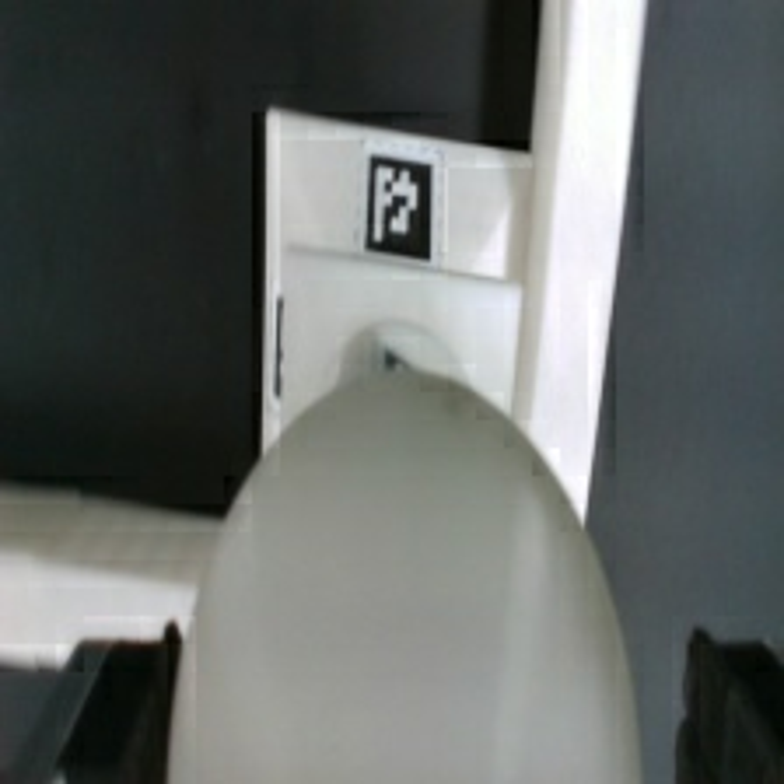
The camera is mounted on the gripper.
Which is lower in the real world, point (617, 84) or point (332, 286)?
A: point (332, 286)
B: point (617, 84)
B
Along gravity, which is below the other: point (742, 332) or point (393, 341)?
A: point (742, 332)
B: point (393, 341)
A
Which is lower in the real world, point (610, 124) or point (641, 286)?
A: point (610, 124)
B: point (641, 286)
B
